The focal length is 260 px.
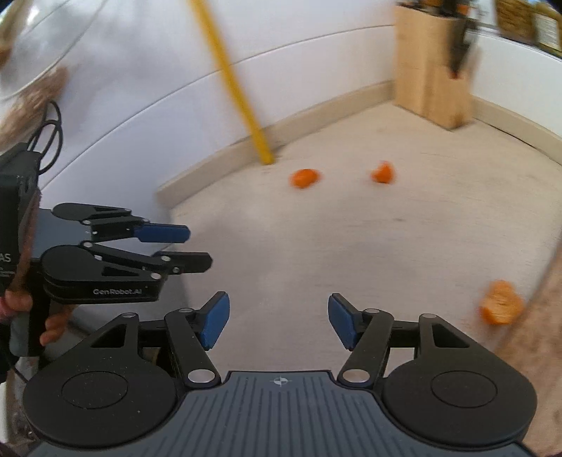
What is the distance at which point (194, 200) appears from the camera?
1.381ft

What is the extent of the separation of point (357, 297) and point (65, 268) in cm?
21.6

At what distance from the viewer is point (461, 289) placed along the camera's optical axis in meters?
0.179

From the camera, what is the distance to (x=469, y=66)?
0.311 metres

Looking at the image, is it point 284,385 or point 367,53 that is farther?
point 367,53

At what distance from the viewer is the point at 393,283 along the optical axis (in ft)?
0.679

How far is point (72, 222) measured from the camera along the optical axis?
15.6cm

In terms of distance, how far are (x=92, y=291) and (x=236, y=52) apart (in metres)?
0.397

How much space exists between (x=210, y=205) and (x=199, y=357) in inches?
13.88

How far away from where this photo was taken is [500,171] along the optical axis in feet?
0.831

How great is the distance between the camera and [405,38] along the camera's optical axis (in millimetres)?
313

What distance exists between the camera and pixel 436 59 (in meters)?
0.288

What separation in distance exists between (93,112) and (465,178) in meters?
0.536

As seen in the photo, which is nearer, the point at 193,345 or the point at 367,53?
the point at 193,345

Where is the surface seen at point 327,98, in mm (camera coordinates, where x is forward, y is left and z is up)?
(451, -84, 267)

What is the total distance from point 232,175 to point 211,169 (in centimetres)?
3.8

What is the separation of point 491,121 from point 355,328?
490 millimetres

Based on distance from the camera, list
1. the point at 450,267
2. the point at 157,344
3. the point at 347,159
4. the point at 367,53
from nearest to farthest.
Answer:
the point at 157,344 < the point at 450,267 < the point at 347,159 < the point at 367,53

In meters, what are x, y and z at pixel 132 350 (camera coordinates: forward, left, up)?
(0.061, 0.043, -0.032)

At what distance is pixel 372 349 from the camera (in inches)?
2.64

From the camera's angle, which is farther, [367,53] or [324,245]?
[367,53]

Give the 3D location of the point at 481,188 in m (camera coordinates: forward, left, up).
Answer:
(0.245, -0.238, 0.058)

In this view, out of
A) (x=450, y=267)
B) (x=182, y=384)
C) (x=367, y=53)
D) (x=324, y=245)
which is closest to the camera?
(x=182, y=384)
